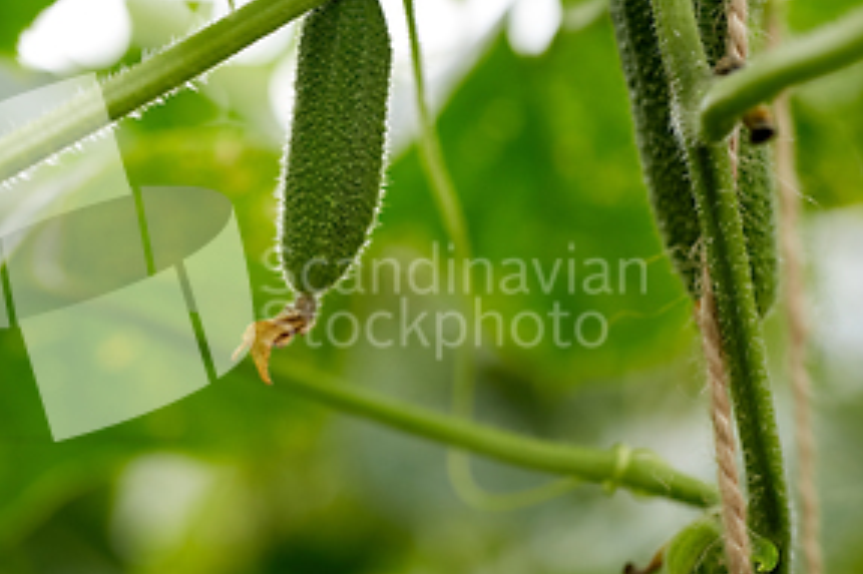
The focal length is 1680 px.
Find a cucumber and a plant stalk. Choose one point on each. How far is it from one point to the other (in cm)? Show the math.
Cucumber: at (329, 160), depth ≈ 34.5 cm
Plant stalk: at (509, 443), depth ≈ 46.8 cm
Difference in the image plane ≈ 9.0 cm
Depth difference = 46.8 - 34.5 = 12.3 cm
Total distance = sqrt(difference in the image plane^2 + depth difference^2) = sqrt(9.0^2 + 12.3^2) = 15.2 cm
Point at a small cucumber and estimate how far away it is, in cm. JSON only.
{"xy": [663, 115], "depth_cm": 35.5}
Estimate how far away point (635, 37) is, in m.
0.358
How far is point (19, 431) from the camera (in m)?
0.580
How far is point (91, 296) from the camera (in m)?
0.571
